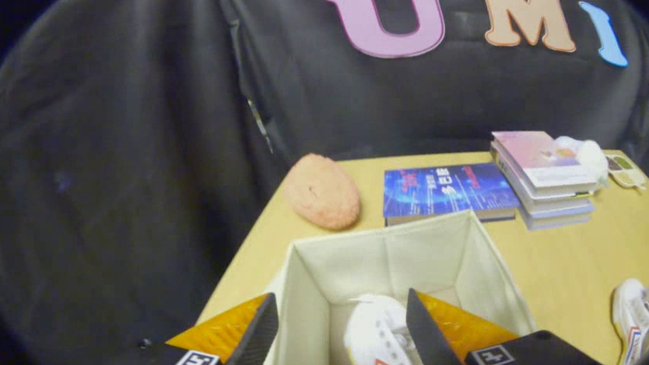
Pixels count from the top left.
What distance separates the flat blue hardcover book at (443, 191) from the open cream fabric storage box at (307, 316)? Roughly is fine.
35 centimetres
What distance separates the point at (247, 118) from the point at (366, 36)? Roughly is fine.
47 centimetres
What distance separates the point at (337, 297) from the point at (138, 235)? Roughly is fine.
50 centimetres
